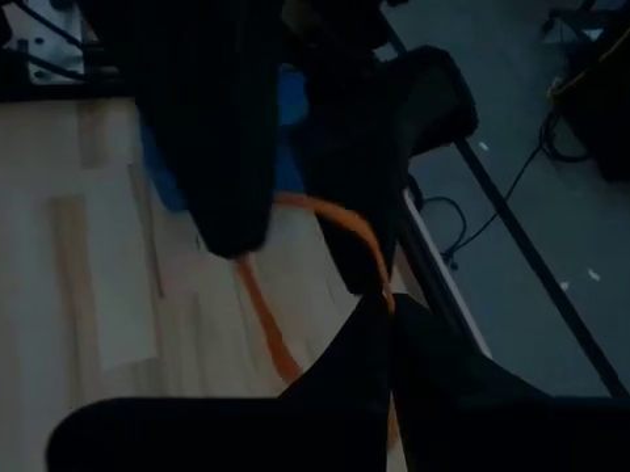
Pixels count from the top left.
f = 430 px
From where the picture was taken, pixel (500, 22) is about 255 cm away.
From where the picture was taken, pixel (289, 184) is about 44 cm away.
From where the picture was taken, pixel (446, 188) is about 171 cm away.
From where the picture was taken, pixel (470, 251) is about 154 cm away.
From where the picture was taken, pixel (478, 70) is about 221 cm away.
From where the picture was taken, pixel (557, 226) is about 167 cm away.
